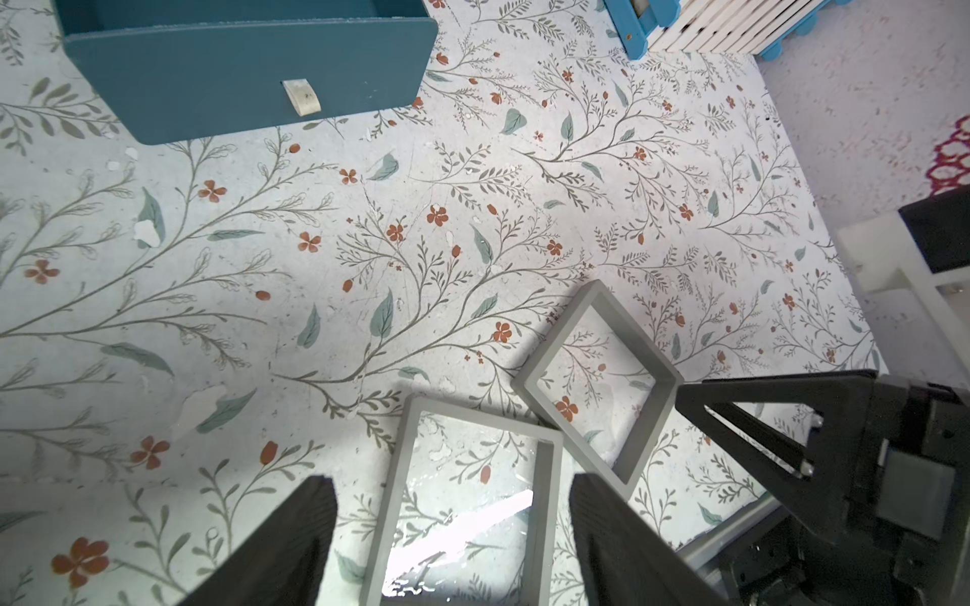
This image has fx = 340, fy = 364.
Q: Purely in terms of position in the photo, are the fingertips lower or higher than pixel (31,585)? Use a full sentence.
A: The fingertips are higher in the photo.
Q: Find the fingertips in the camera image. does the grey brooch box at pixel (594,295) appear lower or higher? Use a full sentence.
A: In the camera image, the grey brooch box at pixel (594,295) appears higher than the fingertips.
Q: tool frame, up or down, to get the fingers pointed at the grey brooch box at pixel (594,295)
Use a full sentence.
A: In gripper coordinates, the vertical direction toward the grey brooch box at pixel (594,295) is down.
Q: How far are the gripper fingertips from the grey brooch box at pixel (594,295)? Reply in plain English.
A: Straight-line range from the fingertips to the grey brooch box at pixel (594,295): 0.213 metres.
